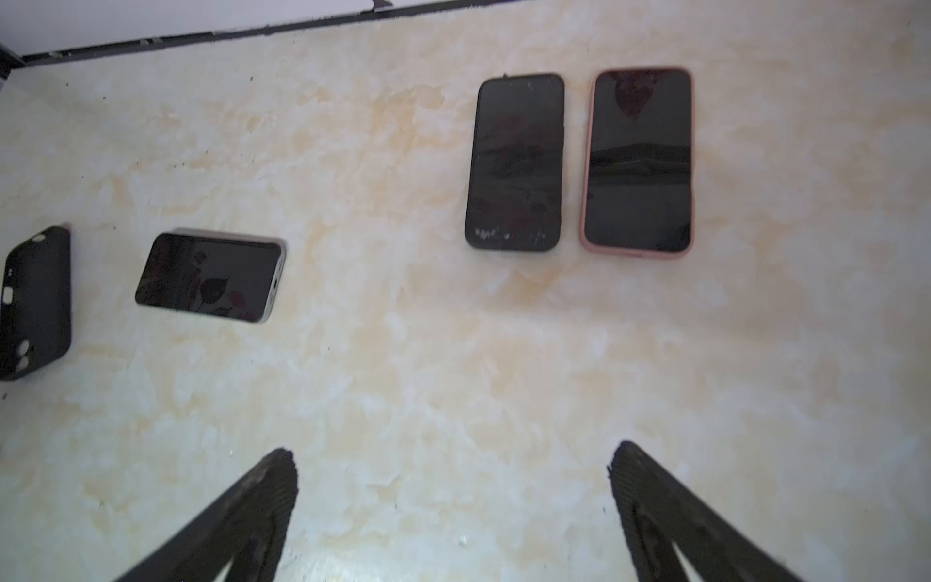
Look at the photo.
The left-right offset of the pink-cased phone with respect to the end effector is 4.1 in right.
